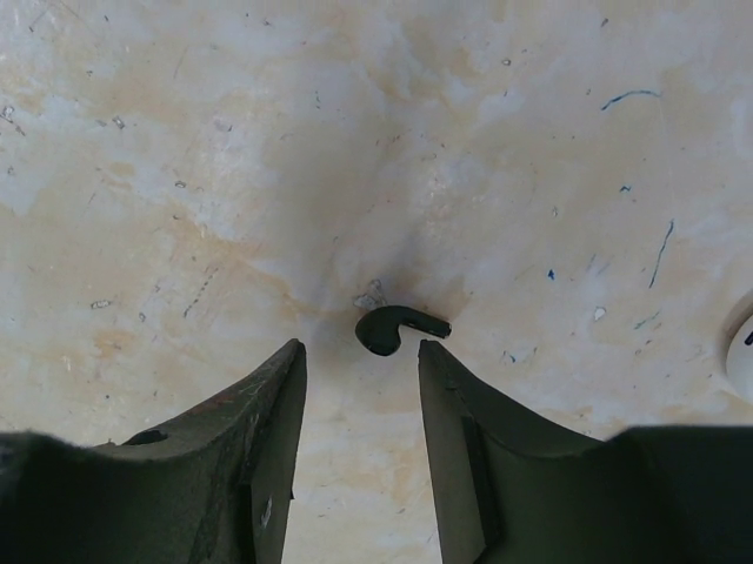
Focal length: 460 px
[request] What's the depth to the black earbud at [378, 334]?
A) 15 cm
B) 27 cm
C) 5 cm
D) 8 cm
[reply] A)
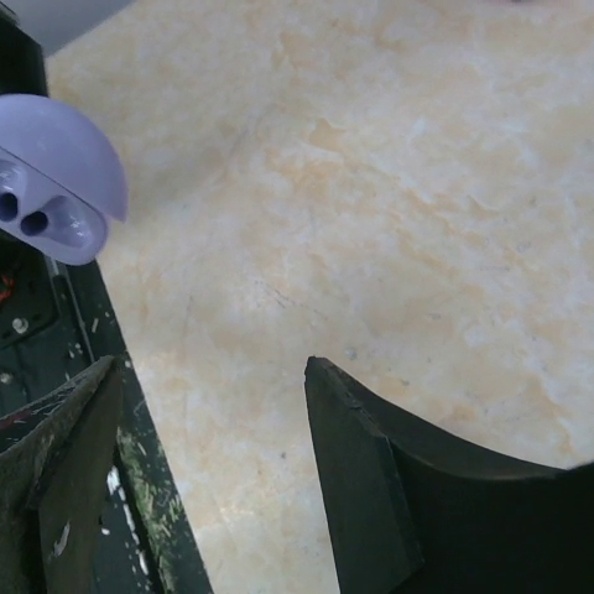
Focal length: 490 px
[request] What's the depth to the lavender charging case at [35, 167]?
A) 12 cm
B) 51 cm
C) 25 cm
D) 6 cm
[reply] A)
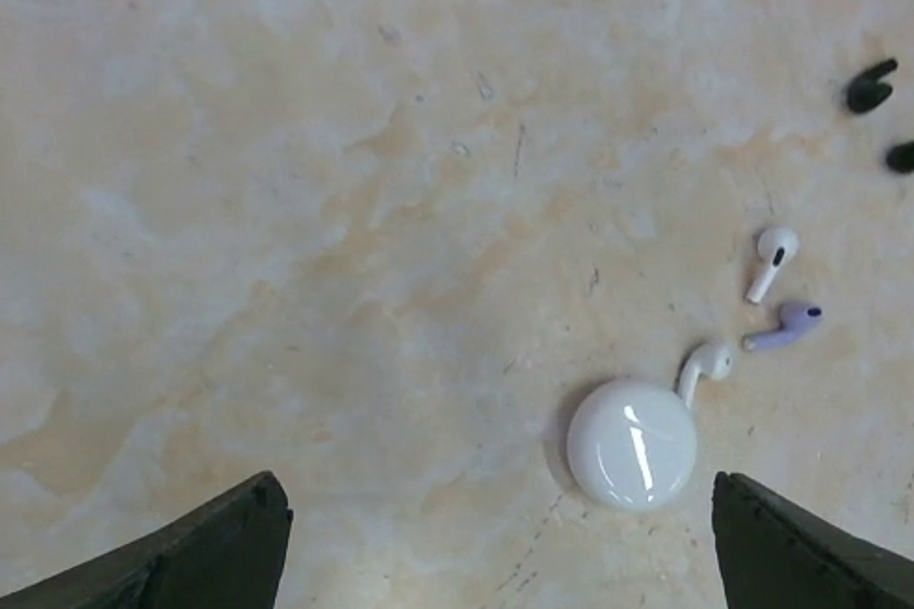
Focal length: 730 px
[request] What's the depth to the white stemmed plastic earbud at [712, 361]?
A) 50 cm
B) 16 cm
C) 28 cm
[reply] C)
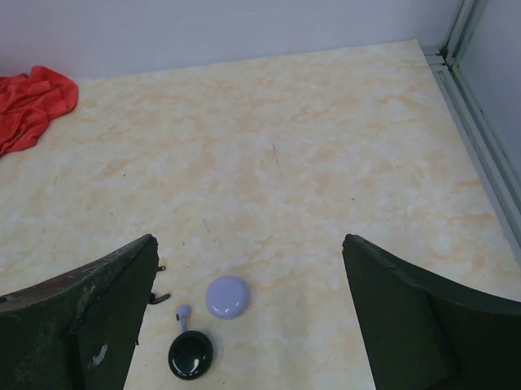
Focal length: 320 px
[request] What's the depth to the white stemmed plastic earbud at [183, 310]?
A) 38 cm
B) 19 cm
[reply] A)
